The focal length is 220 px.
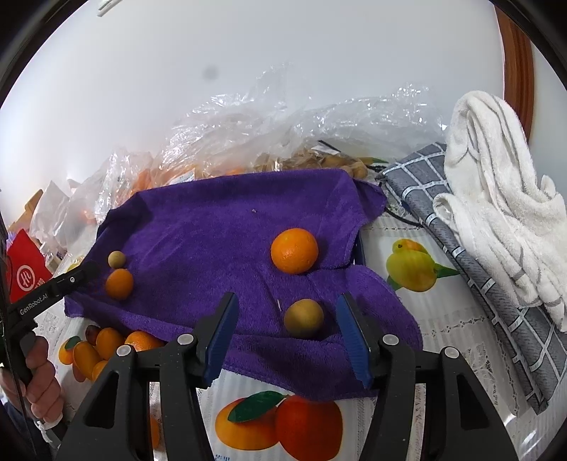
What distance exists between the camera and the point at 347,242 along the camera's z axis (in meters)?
0.170

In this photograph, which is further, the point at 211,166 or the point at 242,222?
the point at 211,166

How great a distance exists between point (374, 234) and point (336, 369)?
14.8 centimetres

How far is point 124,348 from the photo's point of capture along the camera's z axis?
6.1 cm

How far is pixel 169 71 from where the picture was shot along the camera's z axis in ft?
0.839

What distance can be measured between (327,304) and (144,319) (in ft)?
0.452

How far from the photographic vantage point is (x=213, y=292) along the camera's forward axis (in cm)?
18.1

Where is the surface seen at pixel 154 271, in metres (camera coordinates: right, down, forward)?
(-0.146, 0.034, 0.208)

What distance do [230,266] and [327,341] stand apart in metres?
0.121

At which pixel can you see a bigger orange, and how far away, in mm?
(294, 250), 169 mm

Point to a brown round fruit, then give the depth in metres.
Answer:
(304, 317), 0.133 metres

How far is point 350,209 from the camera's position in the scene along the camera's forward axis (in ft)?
0.623

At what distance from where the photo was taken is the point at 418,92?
199mm

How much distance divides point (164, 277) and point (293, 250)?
13.9cm

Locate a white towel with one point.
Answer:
(496, 220)

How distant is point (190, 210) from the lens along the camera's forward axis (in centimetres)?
28.3

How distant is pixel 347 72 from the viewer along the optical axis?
0.258m

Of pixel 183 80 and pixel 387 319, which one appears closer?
pixel 387 319

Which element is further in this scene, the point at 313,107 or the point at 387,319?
the point at 313,107

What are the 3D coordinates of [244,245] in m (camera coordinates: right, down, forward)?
(-0.043, 0.005, 0.219)
